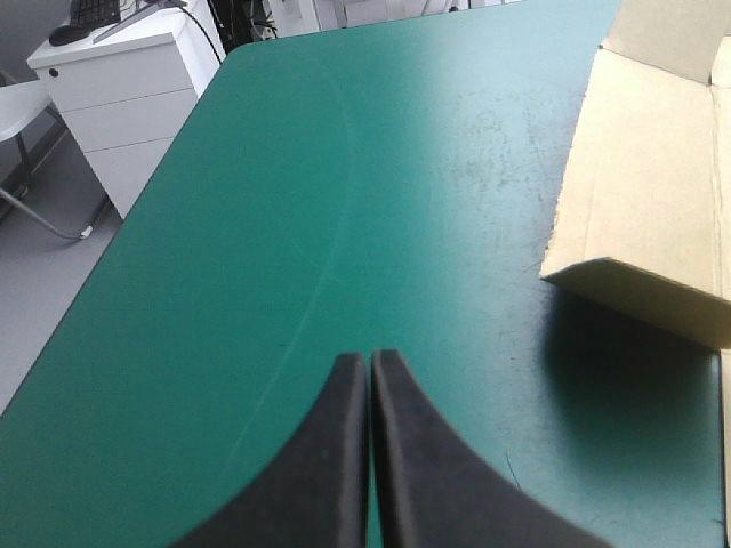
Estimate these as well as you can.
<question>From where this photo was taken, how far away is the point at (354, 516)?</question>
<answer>~64 millimetres.</answer>
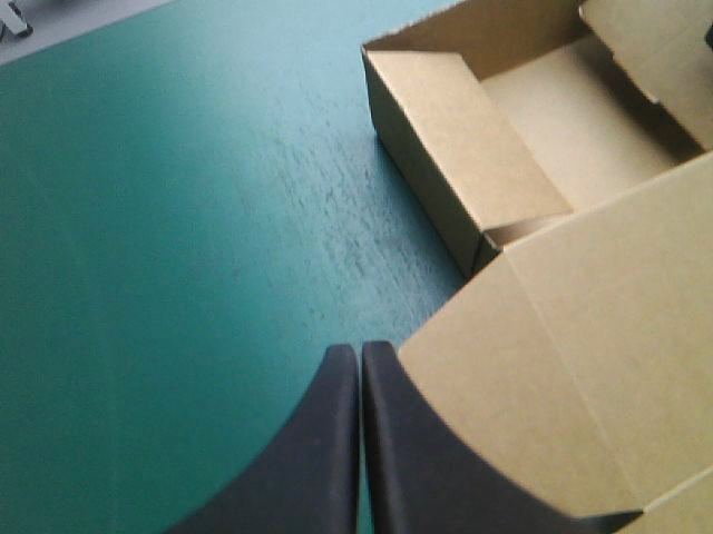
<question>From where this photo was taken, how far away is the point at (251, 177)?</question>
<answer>~528 millimetres.</answer>
